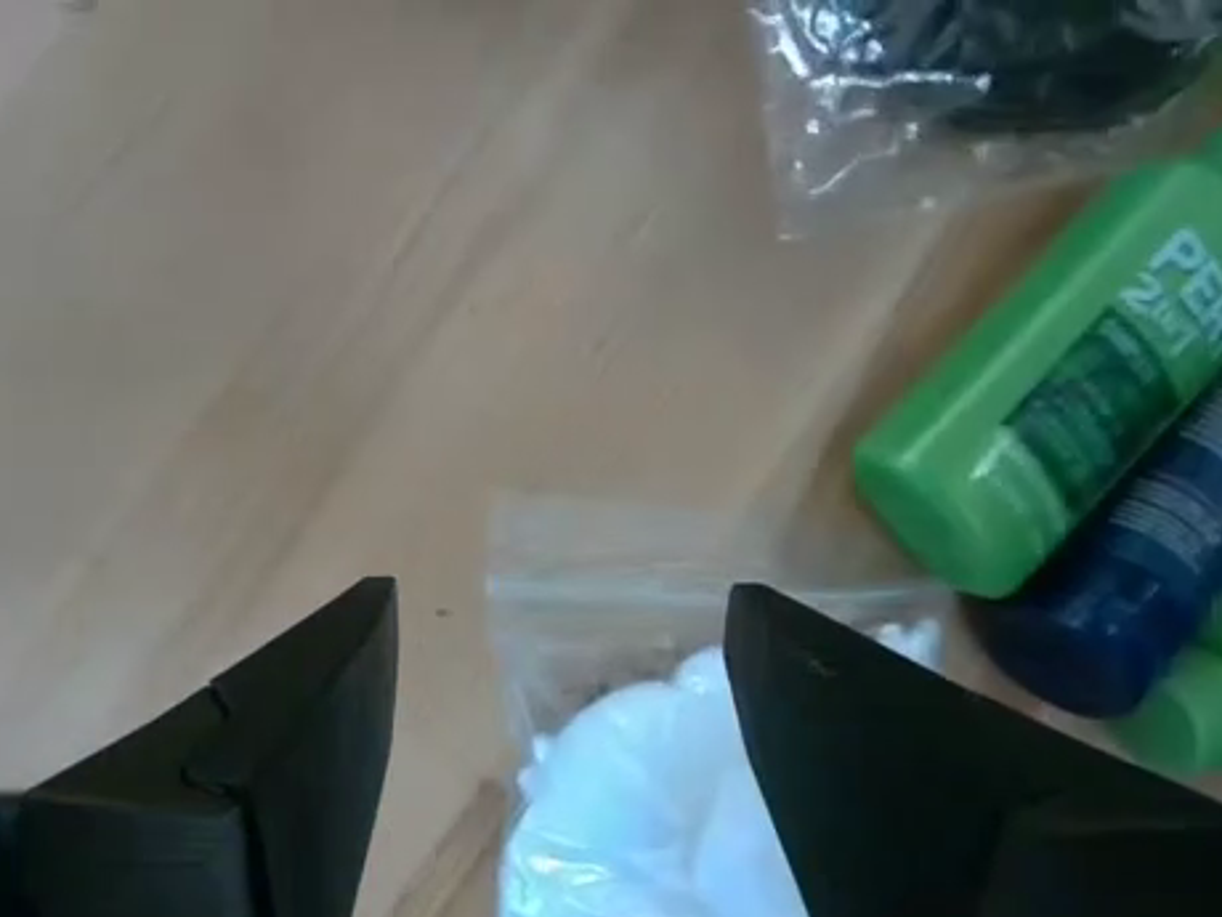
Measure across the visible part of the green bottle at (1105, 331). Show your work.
True size ~ 3.5 cm
Opposite edges: (1036, 264), (1183, 407)
Apparent size = sqrt((1183 - 1036)**2 + (407 - 264)**2) = 205 px
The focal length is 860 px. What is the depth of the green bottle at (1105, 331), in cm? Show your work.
Depth = focal length * true size / apparent size = 860 * 3.5 / 205 = 14.7 cm
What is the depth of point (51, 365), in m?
0.124
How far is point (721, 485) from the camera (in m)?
0.153
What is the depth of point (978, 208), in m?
0.157
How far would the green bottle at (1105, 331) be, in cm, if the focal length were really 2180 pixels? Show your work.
Depth = focal length * true size / apparent size = 2180 * 3.5 / 205 = 37.2 cm
